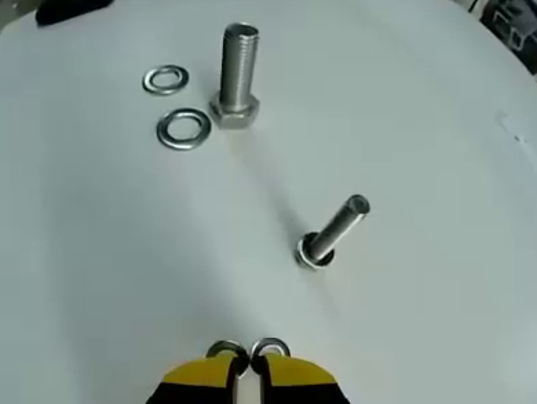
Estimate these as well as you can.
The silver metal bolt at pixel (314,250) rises 2.4 inches from the table.
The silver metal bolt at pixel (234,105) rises 2.6 inches from the table.
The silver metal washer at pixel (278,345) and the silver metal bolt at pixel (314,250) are 1.9 inches apart.
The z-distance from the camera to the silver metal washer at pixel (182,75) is 8.0 inches.
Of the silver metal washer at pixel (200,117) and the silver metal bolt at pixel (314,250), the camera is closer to the silver metal bolt.
